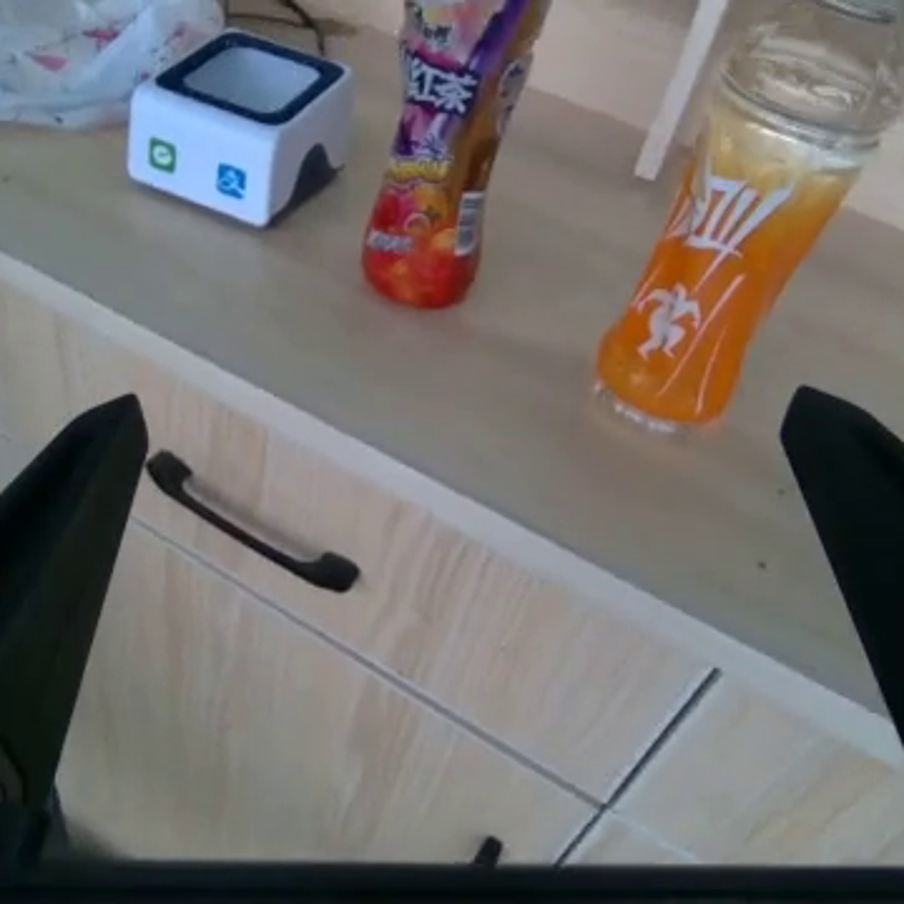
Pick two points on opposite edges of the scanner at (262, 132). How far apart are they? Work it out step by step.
Real span ≈ 13.1 cm
Edges: (138, 87), (345, 162)
Span in the image = √((345 − 138)² + (162 − 87)²) = 220 px
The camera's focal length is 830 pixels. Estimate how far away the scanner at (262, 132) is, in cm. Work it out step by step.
Distance = focal length × real span / span in the image = 830 × 13.1 / 220 = 49.4 cm
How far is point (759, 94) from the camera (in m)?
0.306
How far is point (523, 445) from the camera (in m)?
0.386
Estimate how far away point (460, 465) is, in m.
0.368
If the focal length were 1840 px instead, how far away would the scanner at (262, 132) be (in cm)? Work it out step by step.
Distance = focal length × real span / span in the image = 1840 × 13.1 / 220 = 109.6 cm
